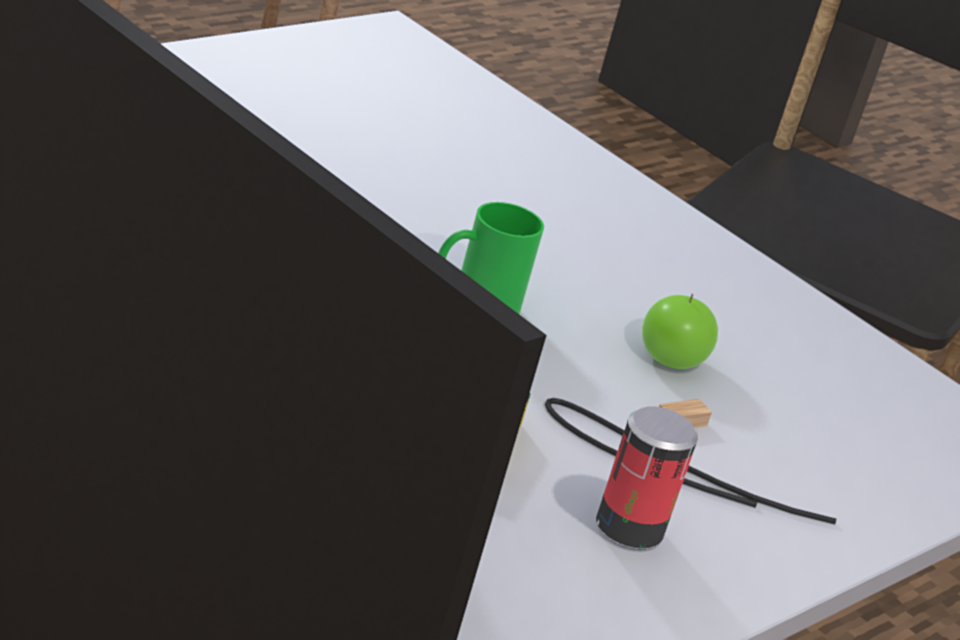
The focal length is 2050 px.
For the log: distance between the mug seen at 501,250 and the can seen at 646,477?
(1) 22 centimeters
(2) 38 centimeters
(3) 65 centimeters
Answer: (2) 38 centimeters
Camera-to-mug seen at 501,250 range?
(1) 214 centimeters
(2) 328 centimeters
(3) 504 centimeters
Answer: (1) 214 centimeters
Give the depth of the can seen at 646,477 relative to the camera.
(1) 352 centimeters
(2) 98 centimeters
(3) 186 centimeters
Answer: (3) 186 centimeters
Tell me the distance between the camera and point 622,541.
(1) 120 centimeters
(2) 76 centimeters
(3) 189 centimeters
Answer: (3) 189 centimeters
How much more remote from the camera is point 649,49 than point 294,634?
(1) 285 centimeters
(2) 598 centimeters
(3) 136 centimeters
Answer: (1) 285 centimeters
